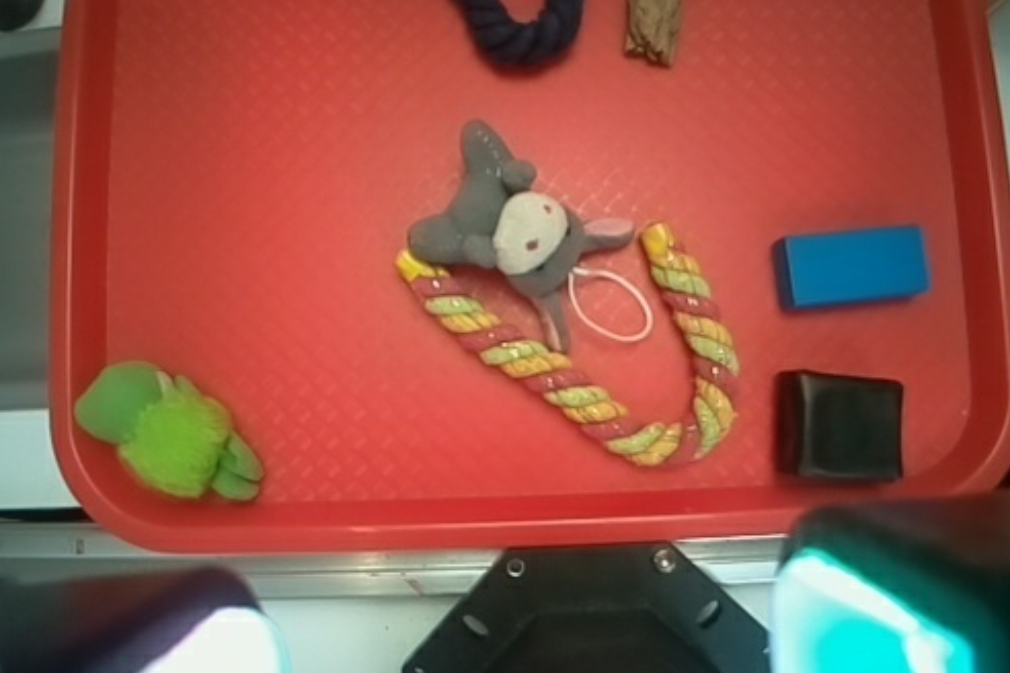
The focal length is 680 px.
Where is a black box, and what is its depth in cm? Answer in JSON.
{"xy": [838, 427], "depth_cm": 29.4}
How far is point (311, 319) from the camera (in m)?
0.310
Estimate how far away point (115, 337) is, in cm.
30.7
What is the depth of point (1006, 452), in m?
0.299
